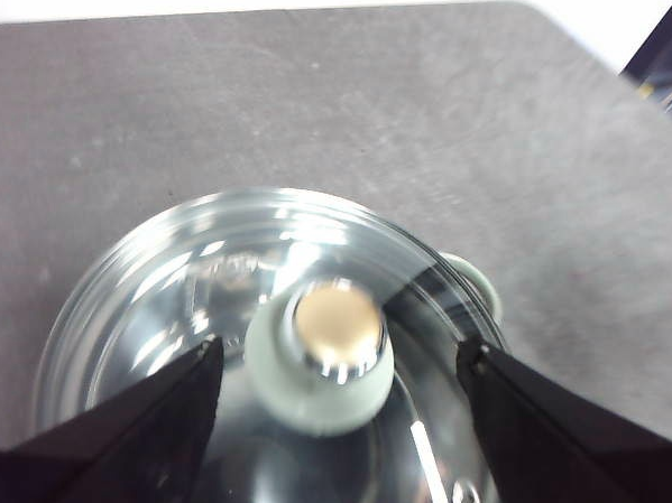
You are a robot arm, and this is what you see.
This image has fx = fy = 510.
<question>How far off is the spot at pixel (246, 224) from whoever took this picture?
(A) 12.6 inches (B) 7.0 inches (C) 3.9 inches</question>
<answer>(A) 12.6 inches</answer>
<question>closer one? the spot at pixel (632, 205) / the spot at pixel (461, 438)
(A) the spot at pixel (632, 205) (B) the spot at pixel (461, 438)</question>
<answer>(B) the spot at pixel (461, 438)</answer>
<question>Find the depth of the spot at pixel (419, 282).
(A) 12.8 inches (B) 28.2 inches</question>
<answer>(A) 12.8 inches</answer>
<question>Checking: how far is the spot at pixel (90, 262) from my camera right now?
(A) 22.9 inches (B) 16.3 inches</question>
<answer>(B) 16.3 inches</answer>
